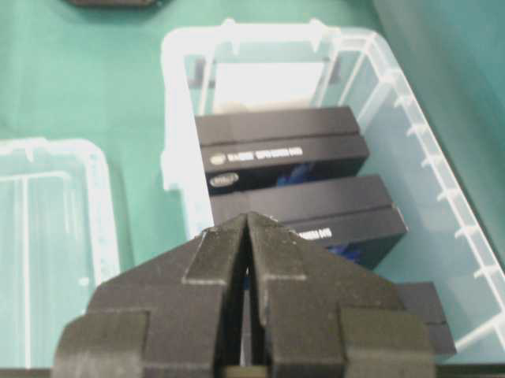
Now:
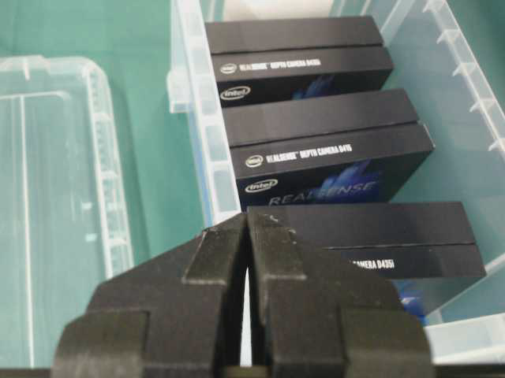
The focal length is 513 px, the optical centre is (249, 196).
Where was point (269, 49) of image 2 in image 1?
[255, 139]
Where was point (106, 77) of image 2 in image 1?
[104, 158]
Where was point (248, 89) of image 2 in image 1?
[235, 176]
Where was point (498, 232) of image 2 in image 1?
[466, 312]
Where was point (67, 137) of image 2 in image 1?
[66, 215]
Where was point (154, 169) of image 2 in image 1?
[148, 245]
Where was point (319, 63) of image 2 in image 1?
[301, 152]
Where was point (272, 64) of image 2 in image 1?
[258, 154]
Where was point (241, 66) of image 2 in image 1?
[229, 156]
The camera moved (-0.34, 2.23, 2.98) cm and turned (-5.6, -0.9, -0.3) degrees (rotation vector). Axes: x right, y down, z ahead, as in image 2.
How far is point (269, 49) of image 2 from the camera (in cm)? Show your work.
Match in image 1: (255, 139)
Lens distortion: small
With the camera's turn undone = (255, 139) rotated by (5.6, 0.9, 0.3) degrees = (264, 88)
Shift in y = 88 − 49 = 39 px
Pixels from centre = 88 − 196 = -108 px
Depth = (focal length × move down − pixels from centre × move ahead) ÷ shift = (513 × 2.23 − (-108) × 2.98) ÷ 39 = (1143.99 − (-321.84)) ÷ 39 = 1465.83 ÷ 39 = 37.6 cm
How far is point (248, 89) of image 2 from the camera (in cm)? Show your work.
Match in image 1: (235, 176)
Lens distortion: small
With the camera's turn undone = (235, 176) rotated by (5.6, 0.9, 0.3) degrees = (243, 125)
Shift in y = 125 − 89 = 36 px
Pixels from centre = 125 − 196 = -71 px
Depth = (focal length × move down − pixels from centre × move ahead) ÷ shift = (513 × 2.23 − (-71) × 2.98) ÷ 36 = (1143.99 − (-211.58)) ÷ 36 = 1355.57 ÷ 36 = 37.7 cm
